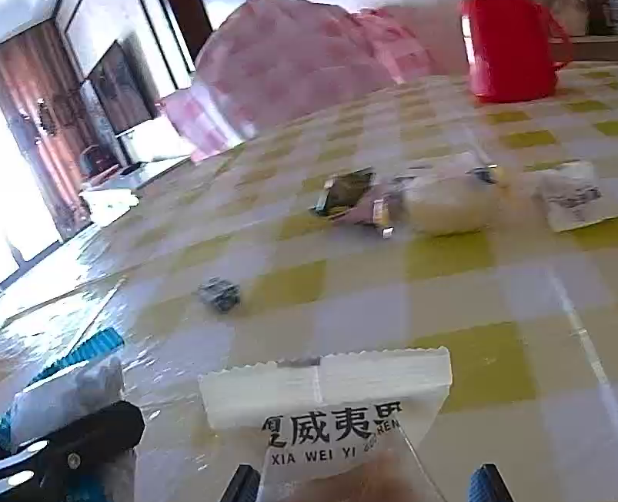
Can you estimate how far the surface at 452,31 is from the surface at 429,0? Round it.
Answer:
It comes to 0.12 m.
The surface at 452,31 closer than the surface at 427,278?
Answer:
no
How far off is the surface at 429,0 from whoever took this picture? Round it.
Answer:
Close to 1.27 m.
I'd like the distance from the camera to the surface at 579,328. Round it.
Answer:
0.20 m or so.
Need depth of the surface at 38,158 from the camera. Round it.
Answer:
Close to 4.53 m.
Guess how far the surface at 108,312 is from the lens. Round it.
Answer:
Close to 0.43 m.
